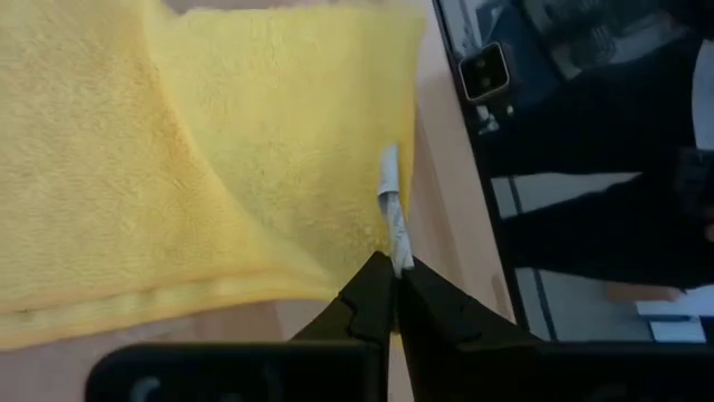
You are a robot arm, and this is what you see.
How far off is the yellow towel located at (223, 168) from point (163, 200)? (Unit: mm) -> 32 mm.
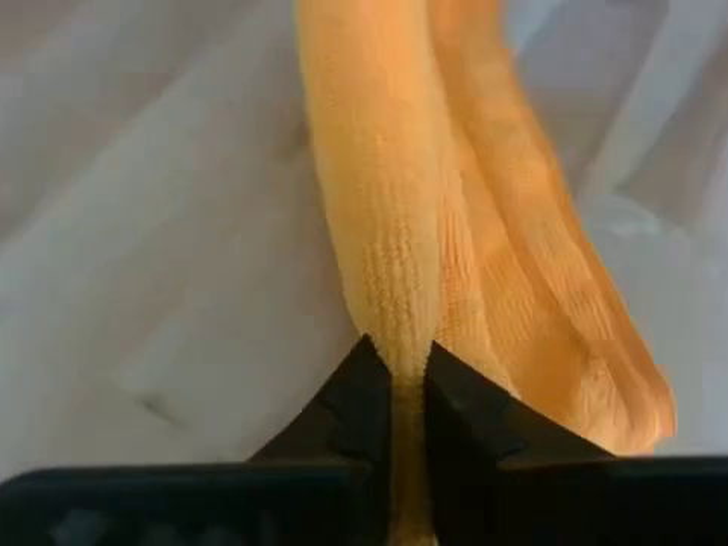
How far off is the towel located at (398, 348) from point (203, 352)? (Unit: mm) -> 59 mm.
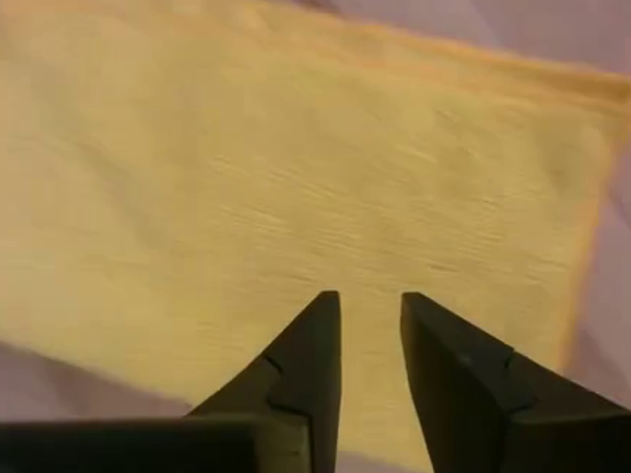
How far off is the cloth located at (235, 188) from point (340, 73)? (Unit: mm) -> 61 mm.
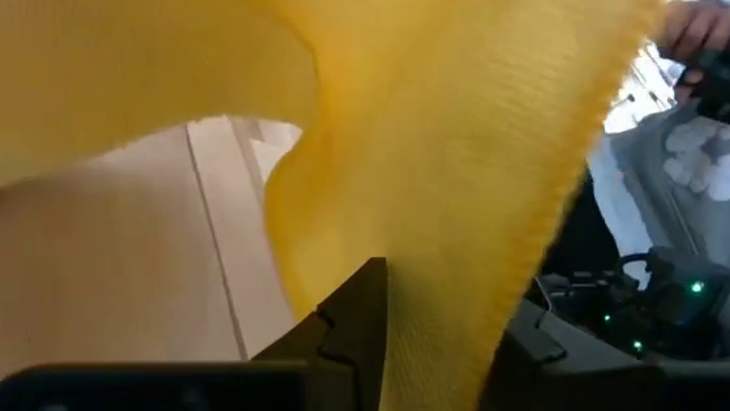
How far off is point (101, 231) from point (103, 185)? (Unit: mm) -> 20 mm.
